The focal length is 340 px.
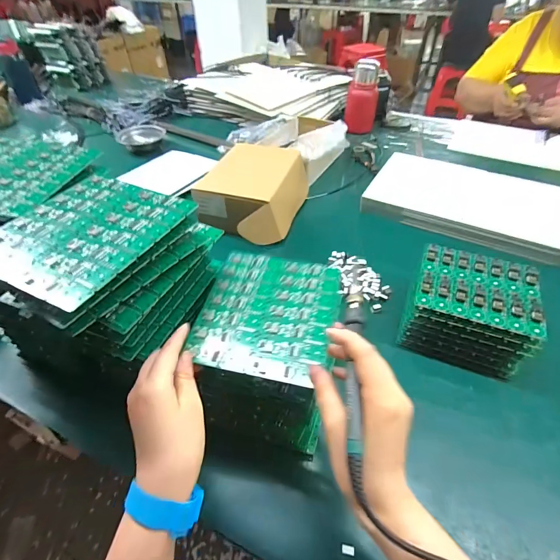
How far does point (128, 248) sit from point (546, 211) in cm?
73.3

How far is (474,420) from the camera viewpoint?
1.359 ft

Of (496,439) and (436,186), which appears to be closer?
(496,439)

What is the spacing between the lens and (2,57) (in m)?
1.090

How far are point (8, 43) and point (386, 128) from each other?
1.236 meters

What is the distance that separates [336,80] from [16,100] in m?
1.112

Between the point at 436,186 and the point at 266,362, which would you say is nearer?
the point at 266,362

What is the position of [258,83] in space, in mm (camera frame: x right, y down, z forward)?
(-67, -621, 1068)

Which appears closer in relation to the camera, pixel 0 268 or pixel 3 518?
pixel 0 268

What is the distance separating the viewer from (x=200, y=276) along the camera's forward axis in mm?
384

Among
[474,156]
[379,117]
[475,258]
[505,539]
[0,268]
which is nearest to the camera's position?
[0,268]

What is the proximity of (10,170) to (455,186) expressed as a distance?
0.753 m

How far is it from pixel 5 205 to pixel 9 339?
227mm

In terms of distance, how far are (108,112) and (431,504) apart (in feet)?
3.946

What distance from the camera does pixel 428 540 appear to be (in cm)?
24.1

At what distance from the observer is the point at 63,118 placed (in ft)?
3.634

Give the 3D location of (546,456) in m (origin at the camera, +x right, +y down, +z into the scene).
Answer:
(0.301, 0.200, 0.381)

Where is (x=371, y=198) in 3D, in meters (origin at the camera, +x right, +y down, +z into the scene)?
(0.188, -0.168, 0.693)

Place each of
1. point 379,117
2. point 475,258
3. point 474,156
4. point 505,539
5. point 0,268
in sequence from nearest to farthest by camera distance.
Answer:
1. point 0,268
2. point 505,539
3. point 475,258
4. point 474,156
5. point 379,117

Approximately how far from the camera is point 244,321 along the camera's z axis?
348 mm

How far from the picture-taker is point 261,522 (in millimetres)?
344

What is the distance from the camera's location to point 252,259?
0.408 meters

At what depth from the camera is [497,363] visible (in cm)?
44.2
